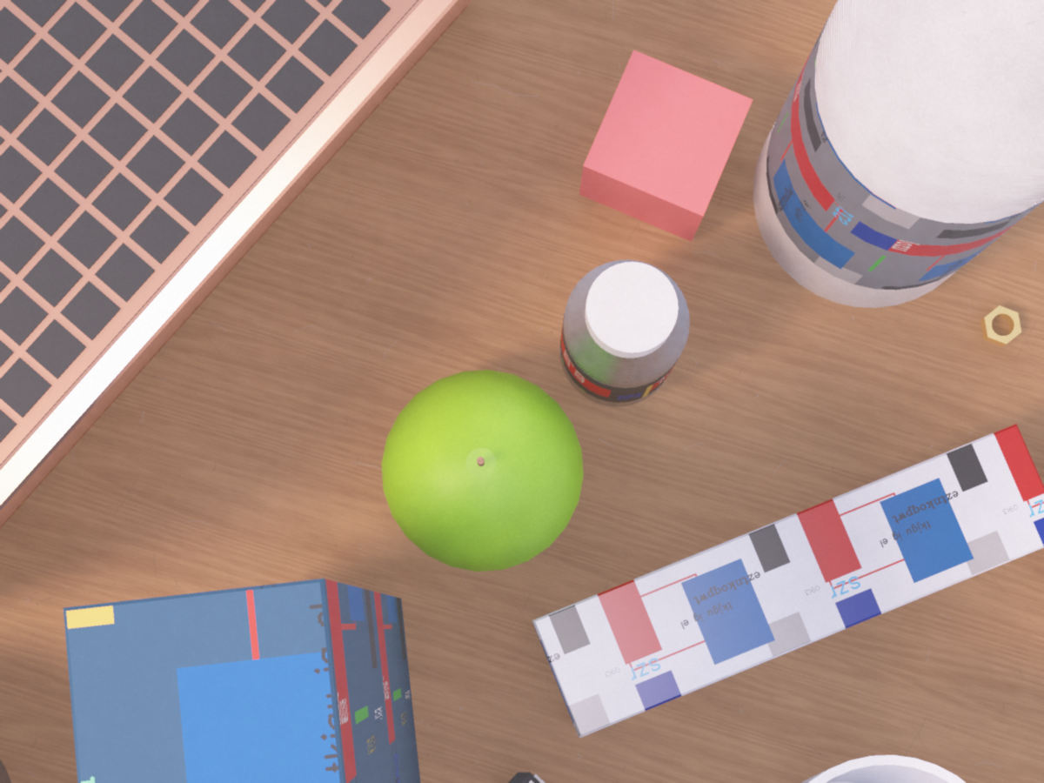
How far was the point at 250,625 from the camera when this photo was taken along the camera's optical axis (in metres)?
0.428

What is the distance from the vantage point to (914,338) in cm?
73.6

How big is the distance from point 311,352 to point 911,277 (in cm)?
22.4

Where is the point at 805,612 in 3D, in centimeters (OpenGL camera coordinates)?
(10.0, -7.8, -68.6)

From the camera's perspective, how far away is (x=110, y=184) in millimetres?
729

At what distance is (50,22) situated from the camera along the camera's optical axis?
2.421ft

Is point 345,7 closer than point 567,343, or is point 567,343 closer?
point 567,343

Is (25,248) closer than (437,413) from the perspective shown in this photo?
No

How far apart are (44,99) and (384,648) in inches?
10.54

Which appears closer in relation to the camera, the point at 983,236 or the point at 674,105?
the point at 983,236

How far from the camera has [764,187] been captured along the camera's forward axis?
71.2 cm

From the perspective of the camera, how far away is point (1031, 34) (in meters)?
0.472

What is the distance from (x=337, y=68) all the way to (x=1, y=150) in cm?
13.0

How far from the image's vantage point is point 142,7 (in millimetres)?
738

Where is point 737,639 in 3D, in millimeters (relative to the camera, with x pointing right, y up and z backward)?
(76, -87, -685)

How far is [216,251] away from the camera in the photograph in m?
0.533

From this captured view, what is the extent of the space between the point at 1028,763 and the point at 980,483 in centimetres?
11.0

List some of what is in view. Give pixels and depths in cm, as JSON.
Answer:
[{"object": "nut", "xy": [1011, 320], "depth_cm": 73.3}, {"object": "cube", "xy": [663, 145], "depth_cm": 69.8}]
